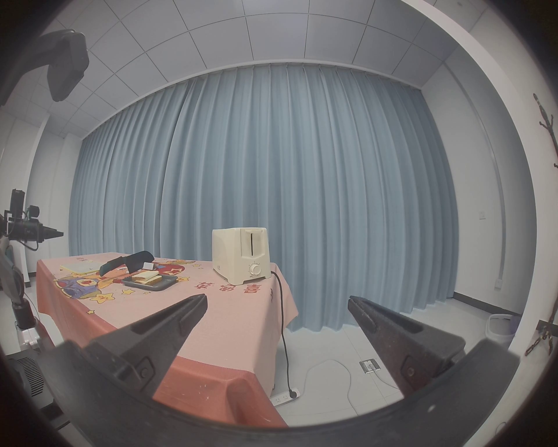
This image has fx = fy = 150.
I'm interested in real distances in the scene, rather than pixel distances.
dist pixel (x=327, y=188) to pixel (x=373, y=260)? Round it.
=> 0.71 meters
What's the z-distance of pixel (x=254, y=110) from the camera? Round it.
=> 1.24 meters
How far from the camera would you say pixel (x=331, y=241) is? Round it.
=> 1.16 meters
Distance between pixel (x=337, y=170) and pixel (x=331, y=241) please
Round it.
=> 0.58 meters
Give me the range from the camera to pixel (x=268, y=134). Round it.
=> 1.19 meters
Could you tell me how far apart pixel (x=222, y=191) and pixel (x=254, y=110) really are? Round it.
=> 0.85 meters
What is the depth value of pixel (x=222, y=191)? Round it.
=> 1.19 meters
Tell me how far into the scene pixel (x=337, y=170) sits, measured from the camera. Round it.
=> 1.16 meters
